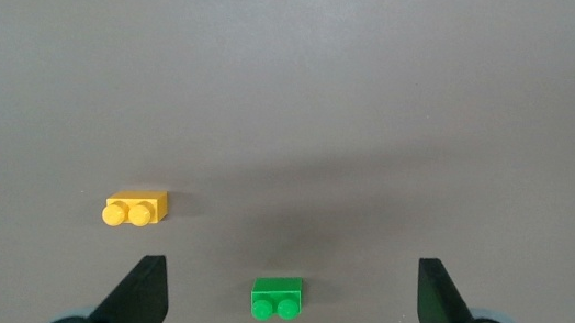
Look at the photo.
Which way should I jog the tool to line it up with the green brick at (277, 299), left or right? Confirmed: left.
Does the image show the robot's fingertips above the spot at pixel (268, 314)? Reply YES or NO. YES.
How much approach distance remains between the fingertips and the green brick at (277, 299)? That'd be 13.7 in.
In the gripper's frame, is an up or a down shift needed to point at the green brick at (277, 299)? To aim directly at the green brick at (277, 299), the end effector must shift, in its own frame, down.
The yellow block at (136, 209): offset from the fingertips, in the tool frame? It's 8.3 in to the left, 3.6 in down and 13.2 in forward.
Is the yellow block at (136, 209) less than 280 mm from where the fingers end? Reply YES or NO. NO
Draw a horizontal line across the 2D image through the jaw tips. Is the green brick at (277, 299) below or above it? In the 2D image, the green brick at (277, 299) is below the jaw tips.
